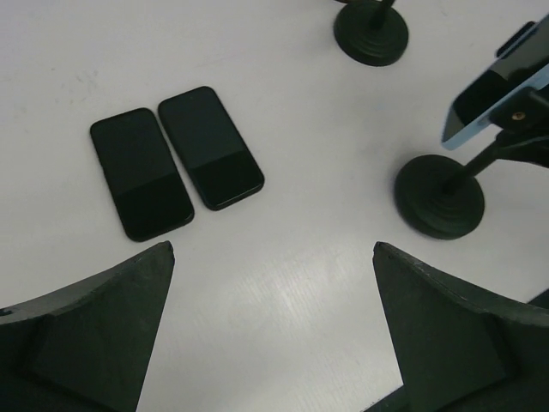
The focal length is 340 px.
1. Left or right: in which direction does the small stand @ (439,197) need to move to be horizontally centred, with the camera kept still?
left
2. Would a 0.1 m gap between the fingers be too small for the black phone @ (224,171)? Reply YES or NO.
NO
3. To be centred horizontally in the shot, must the clamp stand @ (371,32) move to the right or to the left?
left
